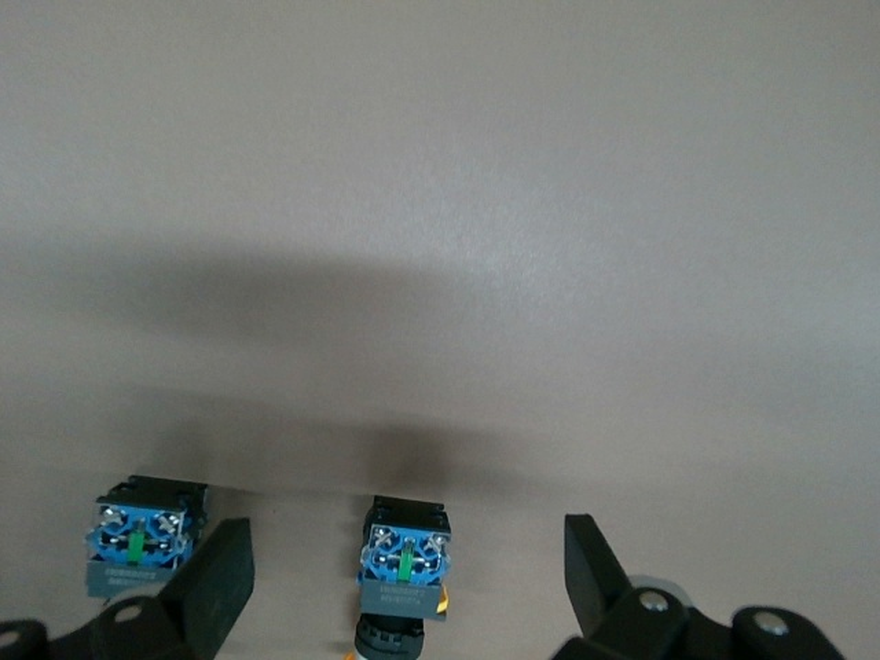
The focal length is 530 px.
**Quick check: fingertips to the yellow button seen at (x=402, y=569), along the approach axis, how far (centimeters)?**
4.7 centimeters

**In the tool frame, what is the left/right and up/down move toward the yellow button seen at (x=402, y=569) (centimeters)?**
left by 0.6 centimeters, down by 4.3 centimeters

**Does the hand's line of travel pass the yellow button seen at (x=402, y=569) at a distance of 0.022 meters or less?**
no

